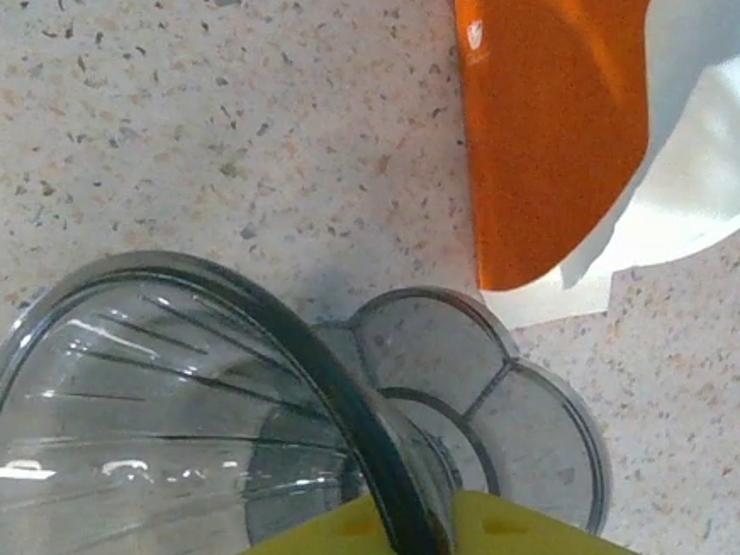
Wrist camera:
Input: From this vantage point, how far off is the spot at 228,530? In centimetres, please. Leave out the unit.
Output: 18.4
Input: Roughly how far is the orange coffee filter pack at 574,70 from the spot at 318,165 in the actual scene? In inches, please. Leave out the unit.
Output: 3.0
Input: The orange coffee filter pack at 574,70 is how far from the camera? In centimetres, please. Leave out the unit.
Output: 14.5
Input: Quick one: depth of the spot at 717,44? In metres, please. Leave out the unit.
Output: 0.116
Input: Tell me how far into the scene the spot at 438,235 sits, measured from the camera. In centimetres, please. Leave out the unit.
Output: 20.2
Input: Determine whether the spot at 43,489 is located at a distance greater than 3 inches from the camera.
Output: yes
